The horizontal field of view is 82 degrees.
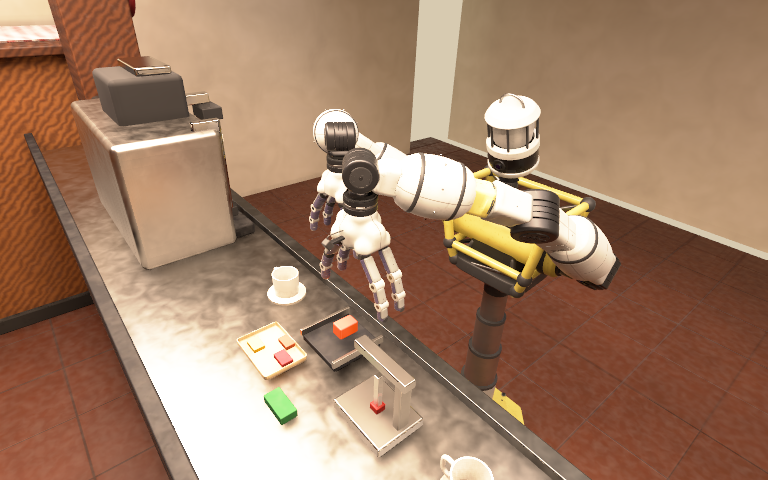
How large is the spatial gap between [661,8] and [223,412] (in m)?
4.875

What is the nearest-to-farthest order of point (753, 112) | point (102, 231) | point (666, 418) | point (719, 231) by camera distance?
1. point (102, 231)
2. point (666, 418)
3. point (753, 112)
4. point (719, 231)

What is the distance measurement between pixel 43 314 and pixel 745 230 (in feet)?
18.651

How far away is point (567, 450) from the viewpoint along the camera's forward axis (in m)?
2.242

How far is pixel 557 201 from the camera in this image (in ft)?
3.657

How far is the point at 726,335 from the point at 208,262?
3333mm

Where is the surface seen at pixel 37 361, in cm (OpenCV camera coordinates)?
(-204.4, 71.7, 262.6)

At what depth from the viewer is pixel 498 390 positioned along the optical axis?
2.498 m

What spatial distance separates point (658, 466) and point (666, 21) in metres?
3.828

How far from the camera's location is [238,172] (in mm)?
4490

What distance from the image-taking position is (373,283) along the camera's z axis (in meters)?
1.062

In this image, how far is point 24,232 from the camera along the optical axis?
2677 millimetres

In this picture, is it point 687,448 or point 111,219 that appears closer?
point 111,219

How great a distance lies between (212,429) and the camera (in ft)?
3.441

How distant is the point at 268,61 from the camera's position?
4.219 m

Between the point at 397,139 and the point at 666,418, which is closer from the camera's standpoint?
the point at 666,418

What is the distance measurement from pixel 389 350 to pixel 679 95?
4.303 metres

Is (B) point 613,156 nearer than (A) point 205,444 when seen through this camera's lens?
No

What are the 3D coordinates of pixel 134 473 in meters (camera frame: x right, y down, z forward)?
(-1.157, 1.083, 2.065)

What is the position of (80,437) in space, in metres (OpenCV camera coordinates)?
(-1.509, 0.982, 2.213)

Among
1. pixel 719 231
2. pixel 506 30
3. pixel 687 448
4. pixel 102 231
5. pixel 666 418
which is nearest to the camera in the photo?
pixel 102 231

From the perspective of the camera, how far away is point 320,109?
4800 mm

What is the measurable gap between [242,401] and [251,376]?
0.081m
